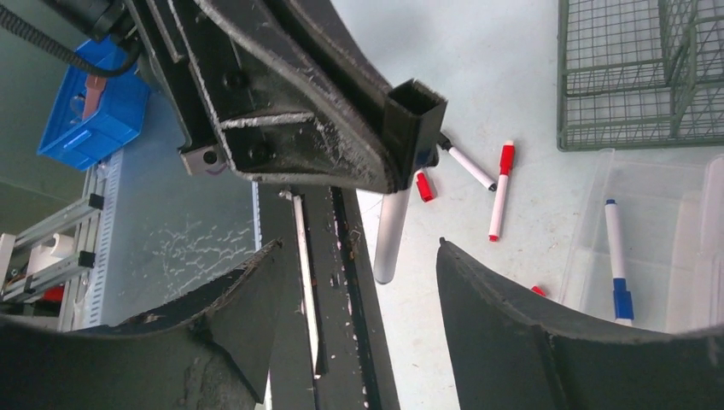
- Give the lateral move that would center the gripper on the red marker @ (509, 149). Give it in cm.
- Right by 15.5cm
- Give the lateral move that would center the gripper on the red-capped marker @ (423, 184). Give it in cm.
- Right by 7.0cm
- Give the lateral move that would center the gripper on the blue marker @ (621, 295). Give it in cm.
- Right by 21.3cm
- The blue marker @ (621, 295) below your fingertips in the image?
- Yes
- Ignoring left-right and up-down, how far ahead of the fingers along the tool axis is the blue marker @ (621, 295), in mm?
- Roughly 49mm
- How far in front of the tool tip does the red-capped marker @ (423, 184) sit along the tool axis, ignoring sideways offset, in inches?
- Roughly 8.1in
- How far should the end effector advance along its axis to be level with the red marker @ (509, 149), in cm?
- Roughly 21.0cm
